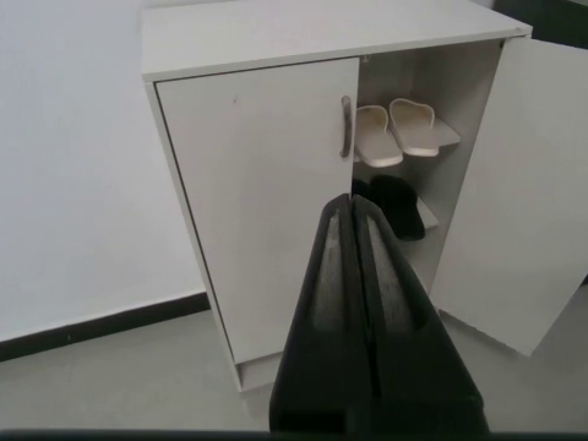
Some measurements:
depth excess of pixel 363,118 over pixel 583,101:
14.9 centimeters
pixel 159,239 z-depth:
82.2 centimeters
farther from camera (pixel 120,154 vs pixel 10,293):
pixel 10,293
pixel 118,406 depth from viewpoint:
83.3 centimeters
